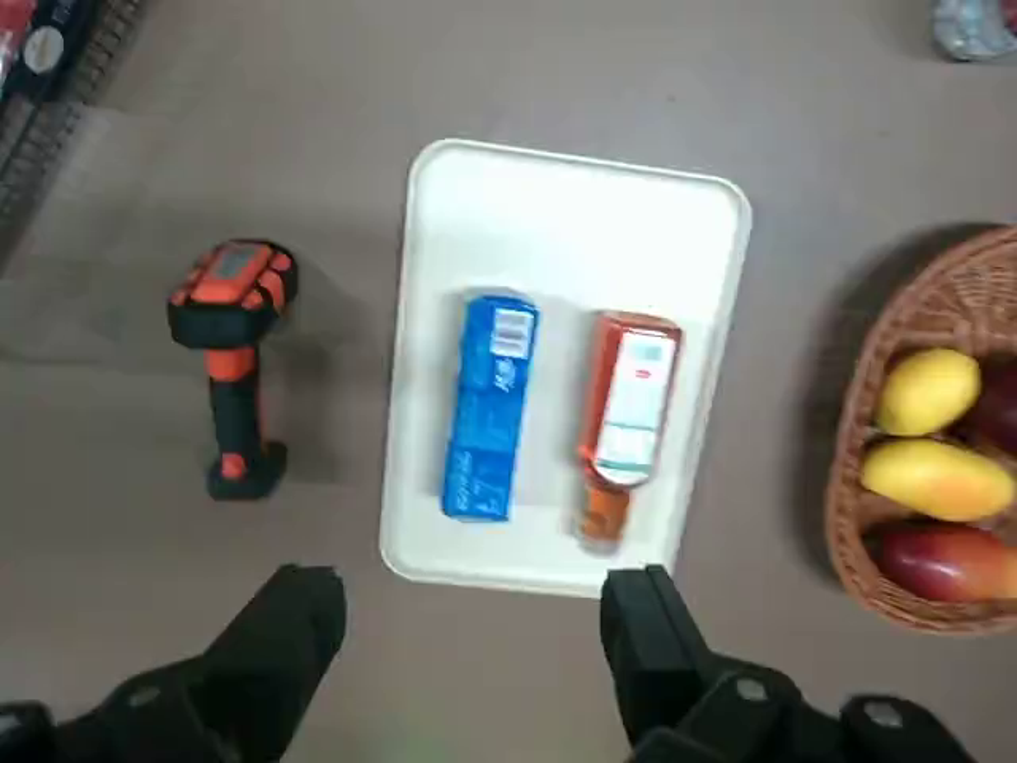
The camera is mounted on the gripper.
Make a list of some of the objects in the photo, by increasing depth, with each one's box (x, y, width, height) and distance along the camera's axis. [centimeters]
orange black barcode scanner: [167, 240, 132, 259]; 40.9 cm
blue box: [442, 294, 97, 227]; 45.1 cm
orange bottle: [578, 312, 104, 238]; 45.3 cm
gray wire basket: [0, 0, 148, 272]; 45.5 cm
yellow mango: [876, 348, 104, 89]; 46.9 cm
white tray: [380, 140, 370, 456]; 48.5 cm
yellow mango: [861, 439, 156, 82]; 49.3 cm
brown wicker basket: [826, 227, 191, 407]; 49.6 cm
red mango: [874, 523, 143, 79]; 50.9 cm

